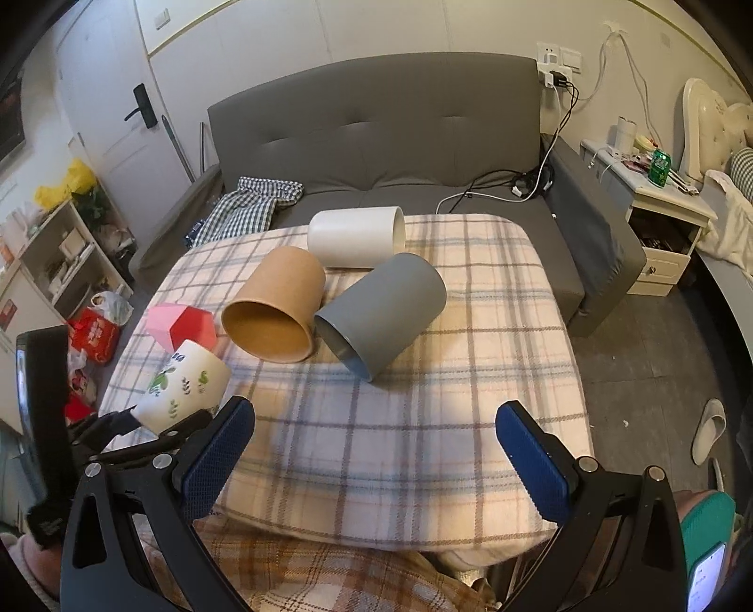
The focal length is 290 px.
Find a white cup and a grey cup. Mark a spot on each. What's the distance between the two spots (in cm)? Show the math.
White cup: pixel (351, 237), depth ≈ 29.4 cm
Grey cup: pixel (375, 319), depth ≈ 21.1 cm
Offset across the image ≈ 8.8 cm
Depth offset = 29.4 − 21.1 = 8.3 cm
Total distance = √(offset across the image² + depth offset²) = √(8.8² + 8.3²) = 12.1 cm
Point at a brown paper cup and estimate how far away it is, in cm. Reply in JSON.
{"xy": [268, 317], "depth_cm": 29.4}
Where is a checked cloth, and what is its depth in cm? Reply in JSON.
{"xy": [398, 462], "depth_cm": 19.9}
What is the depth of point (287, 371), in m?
0.266
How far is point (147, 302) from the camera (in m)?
1.283
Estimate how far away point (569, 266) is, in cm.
56.2
